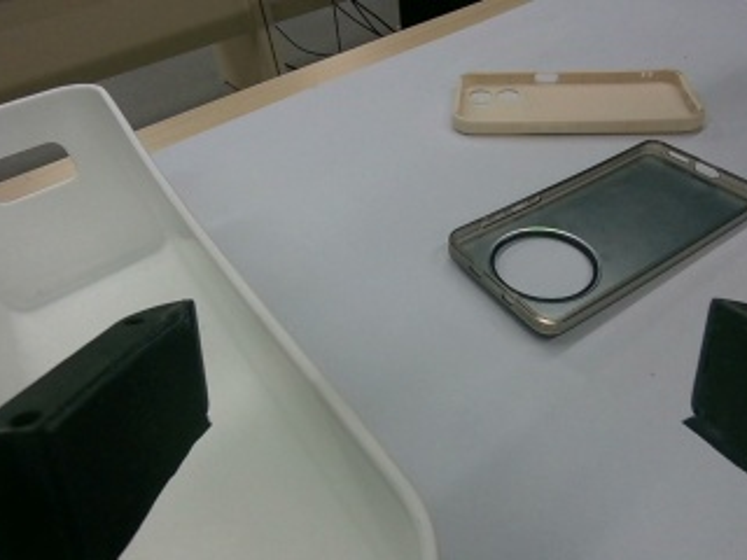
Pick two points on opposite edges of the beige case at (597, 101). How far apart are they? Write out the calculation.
Actual span ≈ 17.1 cm
Endpoints: (456, 101), (699, 101)
Span in pixels = 699 − 456 = 243 px
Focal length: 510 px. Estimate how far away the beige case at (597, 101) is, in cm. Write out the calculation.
Depth = focal length × actual span / span in pixels = 510 × 17.1 / 243 = 35.9 cm
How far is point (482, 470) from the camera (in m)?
0.191
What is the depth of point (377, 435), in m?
0.204
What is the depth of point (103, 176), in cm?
26.2
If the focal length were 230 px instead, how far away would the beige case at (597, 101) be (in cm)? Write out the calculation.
Depth = focal length × actual span / span in pixels = 230 × 17.1 / 243 = 16.2 cm
